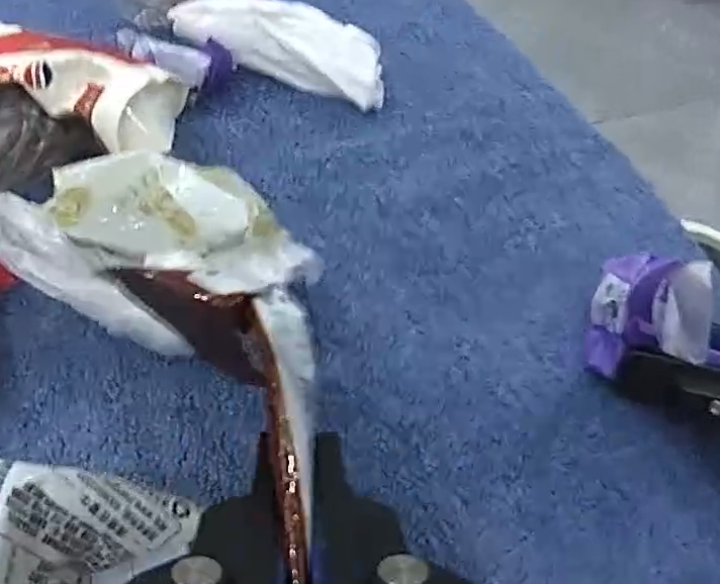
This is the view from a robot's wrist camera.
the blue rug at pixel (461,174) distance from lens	282 mm
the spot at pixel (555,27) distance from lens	1398 mm
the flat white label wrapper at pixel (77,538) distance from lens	133 mm
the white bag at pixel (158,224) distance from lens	186 mm
